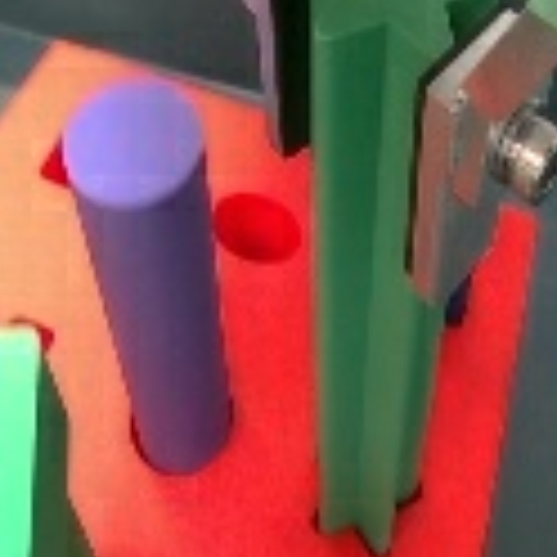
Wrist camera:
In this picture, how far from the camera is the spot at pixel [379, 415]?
7.1 inches.

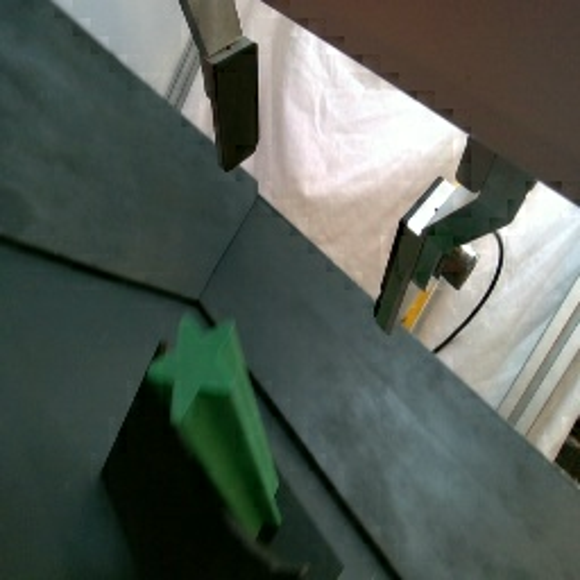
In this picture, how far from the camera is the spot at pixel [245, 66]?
5.0 inches.

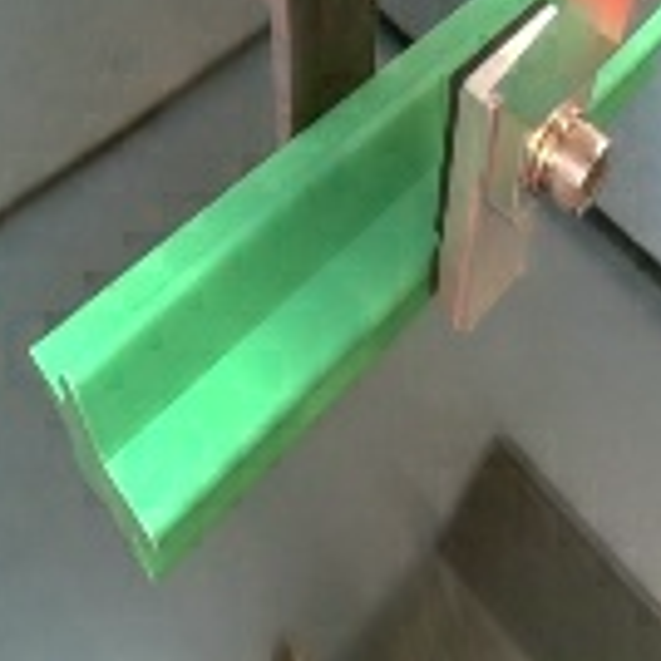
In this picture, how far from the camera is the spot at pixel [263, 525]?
11.2 inches.

